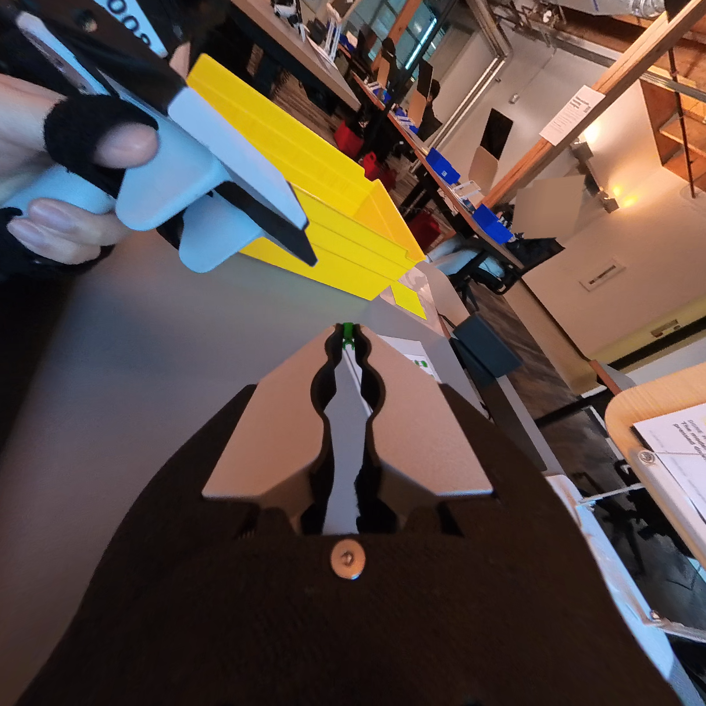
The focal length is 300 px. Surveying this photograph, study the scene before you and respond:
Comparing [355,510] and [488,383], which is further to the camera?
[488,383]

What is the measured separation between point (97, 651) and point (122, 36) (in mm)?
175

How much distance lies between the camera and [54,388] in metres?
0.17

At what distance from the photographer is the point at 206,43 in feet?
4.10

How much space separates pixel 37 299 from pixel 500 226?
7.908 ft

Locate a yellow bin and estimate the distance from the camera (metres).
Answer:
(324, 183), 0.479 metres

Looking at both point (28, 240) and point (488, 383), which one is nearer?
point (28, 240)

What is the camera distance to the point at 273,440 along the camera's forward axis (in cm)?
7.6

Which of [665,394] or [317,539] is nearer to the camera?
[317,539]

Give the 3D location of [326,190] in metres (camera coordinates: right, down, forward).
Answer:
(-0.043, -0.268, 0.489)

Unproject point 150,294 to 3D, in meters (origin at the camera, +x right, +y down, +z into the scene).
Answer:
(-0.162, -0.047, 0.237)

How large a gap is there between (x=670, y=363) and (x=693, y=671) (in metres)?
2.95

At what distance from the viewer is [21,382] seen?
0.494 feet

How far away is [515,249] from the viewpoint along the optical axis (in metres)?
2.42

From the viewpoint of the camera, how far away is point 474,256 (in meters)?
2.47

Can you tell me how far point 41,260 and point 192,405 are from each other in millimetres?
111

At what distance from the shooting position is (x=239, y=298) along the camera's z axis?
293mm

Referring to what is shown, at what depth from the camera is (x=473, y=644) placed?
41 millimetres
